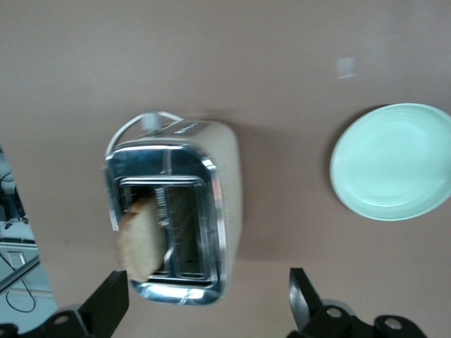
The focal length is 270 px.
how far is the hand from the toaster located at [182, 163] at the finger tips
Give it in centimeters. A rough figure will do.
Answer: approx. 18 centimeters
Before grasping the bread slice located at [139, 239], does the gripper need to go left? True or false?
Answer: true
Q: lateral offset of the mint-green plate located at [390, 161] from the end effector's fingertips. Give it in centimeters. A rough figure will do.
Answer: right by 28 centimeters
how much further does the gripper need to advance to be level with the mint-green plate located at [390, 161]
Give it in centimeters. A rough figure will do.
Answer: approx. 29 centimeters
Would a 8 centimeters advance of the TCP along its approach vector fall short of the bread slice located at [139, 239]? True or false?
Answer: true
